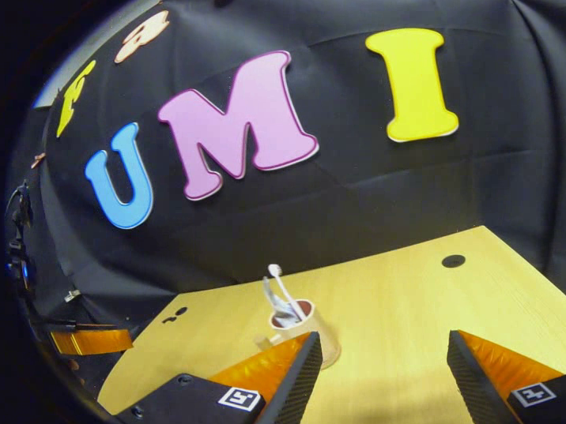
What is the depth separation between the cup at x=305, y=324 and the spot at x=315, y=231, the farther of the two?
28.8 cm

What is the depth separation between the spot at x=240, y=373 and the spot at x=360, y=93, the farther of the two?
36.8 cm

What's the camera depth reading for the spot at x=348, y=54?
43.9 cm

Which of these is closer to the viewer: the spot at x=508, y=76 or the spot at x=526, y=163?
the spot at x=508, y=76

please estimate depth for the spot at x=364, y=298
44.9 cm

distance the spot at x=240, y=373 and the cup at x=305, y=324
25.7 cm

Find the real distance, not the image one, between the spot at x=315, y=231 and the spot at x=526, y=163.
56.0 cm

